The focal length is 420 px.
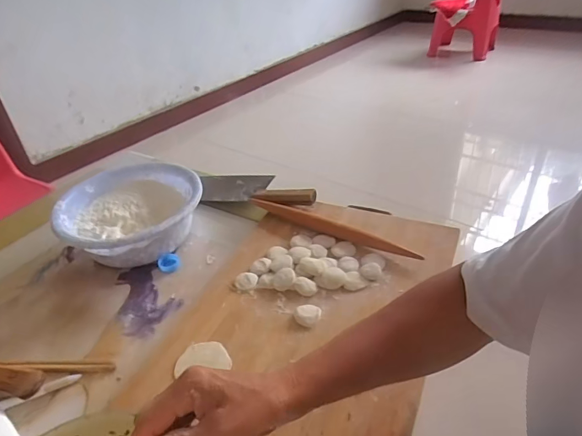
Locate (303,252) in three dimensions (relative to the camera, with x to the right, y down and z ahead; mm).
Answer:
(19, 52, 624)

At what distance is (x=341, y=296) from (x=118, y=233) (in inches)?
15.14

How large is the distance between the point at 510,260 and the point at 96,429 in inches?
15.46

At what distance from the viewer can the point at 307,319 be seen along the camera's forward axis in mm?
530

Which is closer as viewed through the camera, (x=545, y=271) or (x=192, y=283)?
(x=545, y=271)

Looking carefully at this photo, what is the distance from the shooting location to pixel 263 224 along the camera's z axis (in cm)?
71.1

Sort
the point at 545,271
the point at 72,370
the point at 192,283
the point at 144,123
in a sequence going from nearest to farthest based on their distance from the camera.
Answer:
1. the point at 545,271
2. the point at 72,370
3. the point at 192,283
4. the point at 144,123

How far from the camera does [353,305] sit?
55.7 centimetres

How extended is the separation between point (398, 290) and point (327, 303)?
3.94 inches

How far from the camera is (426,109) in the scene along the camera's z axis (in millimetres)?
1224

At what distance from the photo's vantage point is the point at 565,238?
0.964 feet

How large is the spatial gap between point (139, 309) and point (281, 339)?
225 millimetres

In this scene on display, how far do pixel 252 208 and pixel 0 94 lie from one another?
1.374 meters

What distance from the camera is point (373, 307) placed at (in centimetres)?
55.5

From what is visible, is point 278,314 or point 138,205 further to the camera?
point 138,205

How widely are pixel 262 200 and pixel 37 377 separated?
1.364 feet

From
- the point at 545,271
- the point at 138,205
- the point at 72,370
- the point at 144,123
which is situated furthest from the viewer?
the point at 144,123

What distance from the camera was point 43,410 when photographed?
46.8 centimetres

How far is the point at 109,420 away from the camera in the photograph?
0.390 m

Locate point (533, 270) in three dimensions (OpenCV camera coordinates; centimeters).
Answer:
(17.7, 3.8, 30.5)

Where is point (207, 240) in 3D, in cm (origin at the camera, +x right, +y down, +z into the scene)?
(-14.4, 3.9, 71.6)

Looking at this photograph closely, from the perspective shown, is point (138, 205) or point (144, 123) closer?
point (138, 205)

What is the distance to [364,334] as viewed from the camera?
0.355 m
